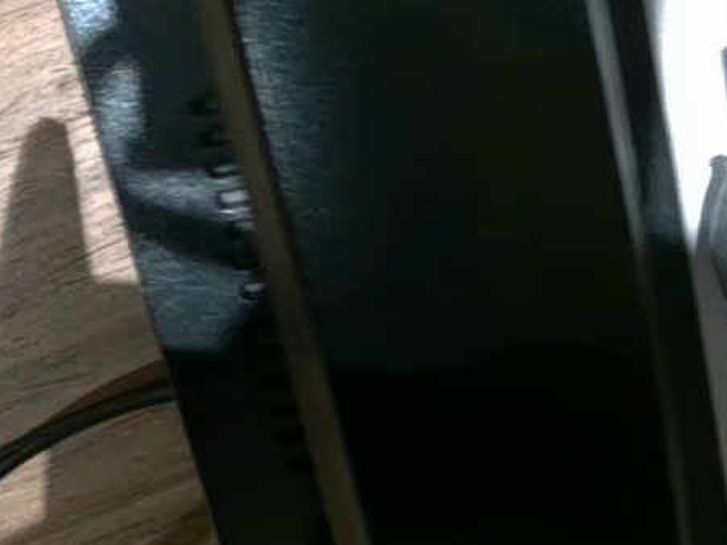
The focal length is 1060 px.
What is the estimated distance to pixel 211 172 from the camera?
135 mm

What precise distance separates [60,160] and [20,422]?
49 millimetres

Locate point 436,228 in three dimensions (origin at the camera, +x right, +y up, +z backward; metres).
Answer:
(0.007, 0.005, -0.113)

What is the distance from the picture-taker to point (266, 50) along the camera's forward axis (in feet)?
0.358

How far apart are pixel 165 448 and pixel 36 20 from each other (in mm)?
78

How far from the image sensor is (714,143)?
0.148m

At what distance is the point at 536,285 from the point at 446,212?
0.040ft

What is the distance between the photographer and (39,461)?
0.186 m

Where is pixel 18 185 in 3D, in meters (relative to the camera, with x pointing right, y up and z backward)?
(-0.060, 0.015, -0.176)

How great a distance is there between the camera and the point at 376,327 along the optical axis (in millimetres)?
114

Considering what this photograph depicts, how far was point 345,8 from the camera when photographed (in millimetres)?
109

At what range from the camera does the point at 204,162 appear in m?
0.135

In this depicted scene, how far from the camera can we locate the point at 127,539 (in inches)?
7.44

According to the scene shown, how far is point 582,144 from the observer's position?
0.112 meters

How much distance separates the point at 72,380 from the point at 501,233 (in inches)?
3.91

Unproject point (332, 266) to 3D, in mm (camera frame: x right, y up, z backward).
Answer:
(-4, 1, -114)
